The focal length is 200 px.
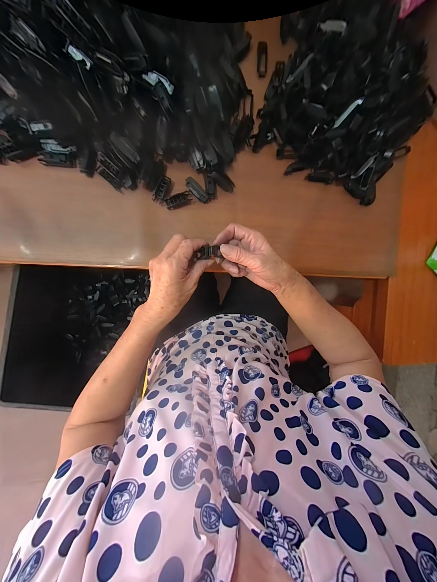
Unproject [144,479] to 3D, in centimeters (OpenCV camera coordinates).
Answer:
(-7.5, 19.0, 19.7)

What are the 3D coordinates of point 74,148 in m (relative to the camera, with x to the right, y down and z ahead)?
(-0.235, -0.232, 0.319)

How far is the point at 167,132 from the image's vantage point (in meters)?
0.315

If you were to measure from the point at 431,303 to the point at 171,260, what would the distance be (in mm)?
616

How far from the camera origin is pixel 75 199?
341 mm

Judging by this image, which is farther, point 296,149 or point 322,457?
point 296,149

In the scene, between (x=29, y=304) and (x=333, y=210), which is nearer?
(x=333, y=210)

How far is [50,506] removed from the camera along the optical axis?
194 millimetres

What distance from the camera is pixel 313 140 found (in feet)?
1.154

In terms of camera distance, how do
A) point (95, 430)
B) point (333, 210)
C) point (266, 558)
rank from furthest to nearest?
point (333, 210) > point (95, 430) > point (266, 558)

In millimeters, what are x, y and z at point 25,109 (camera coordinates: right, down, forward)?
(-288, -271, 291)

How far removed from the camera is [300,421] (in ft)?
0.788

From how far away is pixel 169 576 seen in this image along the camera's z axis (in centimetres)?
13.6

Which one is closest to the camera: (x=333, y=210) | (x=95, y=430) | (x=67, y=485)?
(x=67, y=485)

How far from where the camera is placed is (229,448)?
0.196m

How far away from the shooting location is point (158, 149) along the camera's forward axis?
0.322 m

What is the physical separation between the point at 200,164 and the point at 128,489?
0.447m

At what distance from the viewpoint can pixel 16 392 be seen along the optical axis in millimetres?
693

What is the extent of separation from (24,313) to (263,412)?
88.6 centimetres

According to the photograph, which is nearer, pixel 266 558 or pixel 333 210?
pixel 266 558

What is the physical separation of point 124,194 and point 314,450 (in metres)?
0.463

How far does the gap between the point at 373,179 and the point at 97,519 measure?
0.662 meters

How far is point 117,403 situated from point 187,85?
0.505 metres
